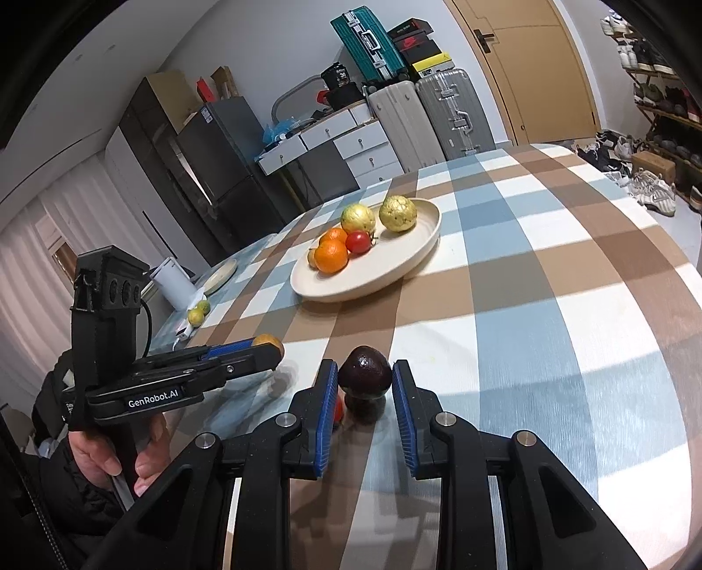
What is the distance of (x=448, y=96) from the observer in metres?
1.213

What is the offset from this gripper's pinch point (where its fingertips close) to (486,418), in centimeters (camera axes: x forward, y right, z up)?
(0.2, 6.8, -2.8)

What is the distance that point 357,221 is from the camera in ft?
1.136

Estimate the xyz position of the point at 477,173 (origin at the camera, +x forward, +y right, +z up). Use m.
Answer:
(0.396, 0.196, 0.225)

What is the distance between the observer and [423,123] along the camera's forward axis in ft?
4.584

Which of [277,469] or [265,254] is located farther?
[265,254]

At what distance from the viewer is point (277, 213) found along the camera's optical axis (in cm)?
209.3

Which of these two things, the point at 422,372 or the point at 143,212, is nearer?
the point at 422,372

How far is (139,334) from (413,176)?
134.8 centimetres

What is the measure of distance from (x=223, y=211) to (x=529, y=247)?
2.624 m

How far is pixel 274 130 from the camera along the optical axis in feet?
5.917

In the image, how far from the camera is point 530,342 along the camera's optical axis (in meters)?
0.150

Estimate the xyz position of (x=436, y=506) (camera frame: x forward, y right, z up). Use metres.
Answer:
(0.106, 0.038, -0.105)

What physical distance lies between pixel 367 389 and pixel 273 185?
2.312 m

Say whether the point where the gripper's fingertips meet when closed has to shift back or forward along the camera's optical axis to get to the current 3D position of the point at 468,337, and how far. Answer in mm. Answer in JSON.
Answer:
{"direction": "forward", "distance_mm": 50}

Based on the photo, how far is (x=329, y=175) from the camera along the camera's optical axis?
2.244 metres

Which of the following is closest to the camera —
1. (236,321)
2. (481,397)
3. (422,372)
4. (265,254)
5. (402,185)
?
(481,397)

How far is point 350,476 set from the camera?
5.50 inches

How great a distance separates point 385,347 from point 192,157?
261.7 centimetres

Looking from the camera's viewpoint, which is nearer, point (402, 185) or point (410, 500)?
point (410, 500)

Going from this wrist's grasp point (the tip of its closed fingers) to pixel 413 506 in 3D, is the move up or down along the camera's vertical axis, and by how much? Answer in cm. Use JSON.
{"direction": "down", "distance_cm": 7.1}

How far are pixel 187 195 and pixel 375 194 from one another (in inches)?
104.34

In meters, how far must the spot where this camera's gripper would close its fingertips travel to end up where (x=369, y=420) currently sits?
0.054

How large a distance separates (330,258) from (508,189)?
10.24 inches

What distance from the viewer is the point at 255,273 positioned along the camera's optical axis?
508mm

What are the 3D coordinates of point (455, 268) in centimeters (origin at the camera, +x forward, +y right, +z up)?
(23.9, 8.6, 3.2)

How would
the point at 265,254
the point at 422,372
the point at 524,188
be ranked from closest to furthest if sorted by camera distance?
1. the point at 422,372
2. the point at 524,188
3. the point at 265,254
